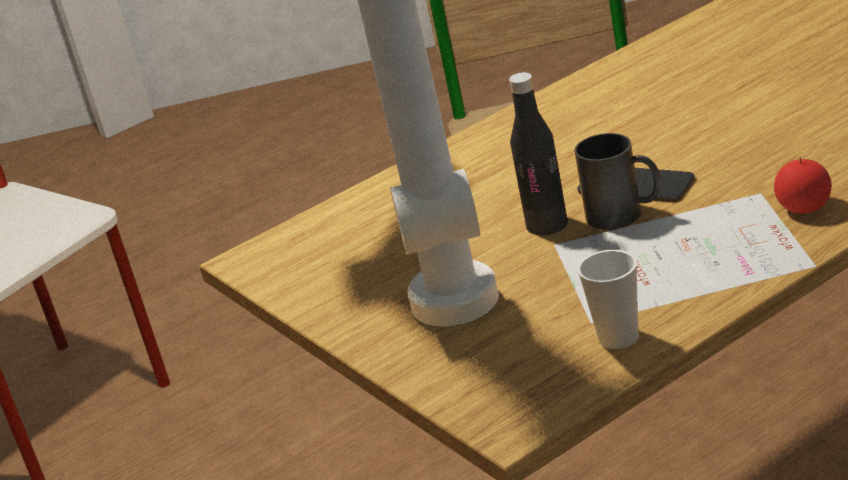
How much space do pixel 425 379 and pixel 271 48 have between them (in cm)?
317.9

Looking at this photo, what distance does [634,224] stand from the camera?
2173 mm

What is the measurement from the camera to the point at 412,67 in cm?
191.6

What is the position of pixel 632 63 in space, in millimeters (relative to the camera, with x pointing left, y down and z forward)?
(-349, -296, 2625)

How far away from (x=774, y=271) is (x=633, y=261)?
224mm

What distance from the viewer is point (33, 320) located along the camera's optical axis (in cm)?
401.5

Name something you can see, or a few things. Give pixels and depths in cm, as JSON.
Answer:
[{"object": "cup", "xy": [612, 296], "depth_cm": 187.7}, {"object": "mug", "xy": [611, 180], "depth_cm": 213.4}]

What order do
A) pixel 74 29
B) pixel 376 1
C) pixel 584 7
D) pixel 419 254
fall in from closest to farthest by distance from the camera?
pixel 376 1 < pixel 419 254 < pixel 584 7 < pixel 74 29

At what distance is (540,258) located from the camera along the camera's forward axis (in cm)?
214.4

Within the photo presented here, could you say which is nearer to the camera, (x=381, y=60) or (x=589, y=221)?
(x=381, y=60)

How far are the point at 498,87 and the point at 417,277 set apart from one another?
2.640 m

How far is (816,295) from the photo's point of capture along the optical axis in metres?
3.427

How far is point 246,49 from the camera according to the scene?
196.23 inches

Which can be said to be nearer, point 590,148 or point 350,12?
point 590,148

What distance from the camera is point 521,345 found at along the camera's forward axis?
1.973 meters

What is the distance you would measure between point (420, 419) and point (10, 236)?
1.768 meters

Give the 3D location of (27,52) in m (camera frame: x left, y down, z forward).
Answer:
(1.244, -0.588, 4.913)

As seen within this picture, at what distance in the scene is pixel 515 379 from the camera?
191.2 centimetres
